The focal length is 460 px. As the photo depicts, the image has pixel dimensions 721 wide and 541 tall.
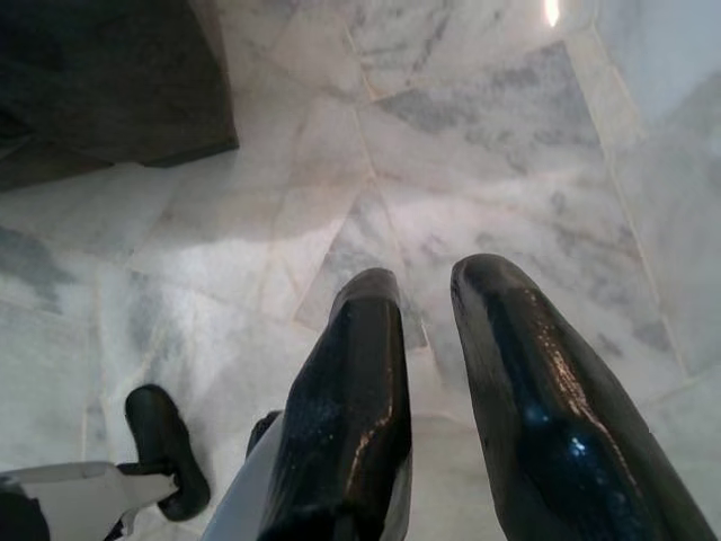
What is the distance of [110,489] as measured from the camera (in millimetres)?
461

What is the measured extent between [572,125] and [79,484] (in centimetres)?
72.5

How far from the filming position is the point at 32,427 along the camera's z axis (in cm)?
65.6

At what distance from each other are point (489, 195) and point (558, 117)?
5.79 inches

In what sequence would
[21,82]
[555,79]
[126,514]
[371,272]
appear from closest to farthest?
1. [371,272]
2. [21,82]
3. [126,514]
4. [555,79]

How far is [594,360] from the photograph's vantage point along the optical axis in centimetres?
6.5

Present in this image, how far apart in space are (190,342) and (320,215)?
0.848 feet

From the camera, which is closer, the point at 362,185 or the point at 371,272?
the point at 371,272

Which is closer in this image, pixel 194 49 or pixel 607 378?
pixel 607 378

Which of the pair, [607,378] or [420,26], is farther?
[420,26]

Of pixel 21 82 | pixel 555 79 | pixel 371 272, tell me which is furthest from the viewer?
pixel 555 79

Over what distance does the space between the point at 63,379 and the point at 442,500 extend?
56.7 centimetres

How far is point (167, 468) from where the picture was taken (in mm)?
588

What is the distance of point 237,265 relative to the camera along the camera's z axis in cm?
65.4

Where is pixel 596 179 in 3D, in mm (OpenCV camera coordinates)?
(332, -118, 639)

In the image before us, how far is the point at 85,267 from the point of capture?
2.170 ft

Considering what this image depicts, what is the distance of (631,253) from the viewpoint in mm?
634

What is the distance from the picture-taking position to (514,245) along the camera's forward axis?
0.64 metres

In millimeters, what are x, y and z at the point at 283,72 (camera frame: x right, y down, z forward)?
(-113, -279, 668)

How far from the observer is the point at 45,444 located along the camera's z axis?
2.144 ft

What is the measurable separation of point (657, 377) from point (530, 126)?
390 mm

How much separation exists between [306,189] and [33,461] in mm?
554

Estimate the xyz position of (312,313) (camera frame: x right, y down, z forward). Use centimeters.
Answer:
(-6.8, 7.1, 64.8)
